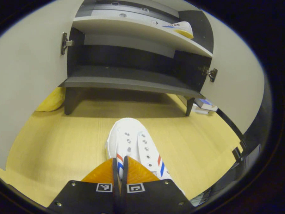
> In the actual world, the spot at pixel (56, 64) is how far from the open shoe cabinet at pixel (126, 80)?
17.6 centimeters
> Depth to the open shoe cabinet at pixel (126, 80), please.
25.4 centimeters
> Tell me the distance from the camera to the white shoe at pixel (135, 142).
16.3 centimeters
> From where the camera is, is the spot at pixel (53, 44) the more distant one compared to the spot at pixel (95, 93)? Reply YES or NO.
NO
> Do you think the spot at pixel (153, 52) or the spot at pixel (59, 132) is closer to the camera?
The spot at pixel (59, 132)
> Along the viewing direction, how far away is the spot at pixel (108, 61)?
42.2 centimeters
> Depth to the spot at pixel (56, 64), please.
12.1 centimeters
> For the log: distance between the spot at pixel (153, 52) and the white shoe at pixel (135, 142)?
51.3 centimeters
